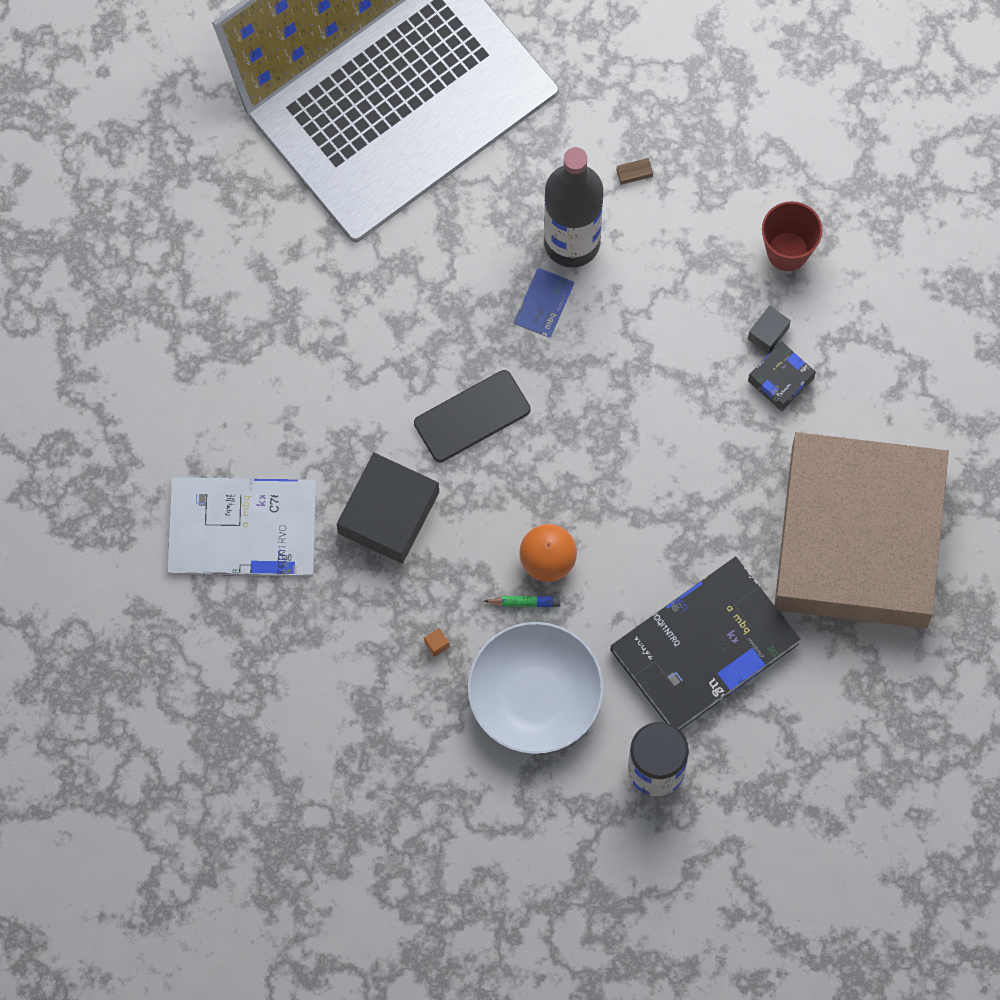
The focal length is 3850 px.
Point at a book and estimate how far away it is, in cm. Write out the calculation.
Pixel: (705, 644)
Edges: (641, 690), (768, 599)
Span in pixels = √((768 − 641)² + (690 − 599)²) = 156 px
Real span ≈ 20.4 cm
Distance = focal length × real span ÷ span in pixels = 3850 × 20.4 ÷ 156 = 503.5 cm
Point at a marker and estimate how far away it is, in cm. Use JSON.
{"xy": [526, 601], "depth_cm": 499.2}
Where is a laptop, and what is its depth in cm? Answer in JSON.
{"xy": [378, 93], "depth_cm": 519.4}
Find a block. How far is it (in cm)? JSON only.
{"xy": [634, 171], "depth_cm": 516.0}
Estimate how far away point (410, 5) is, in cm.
523.2
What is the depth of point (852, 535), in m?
4.96
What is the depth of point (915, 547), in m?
4.95
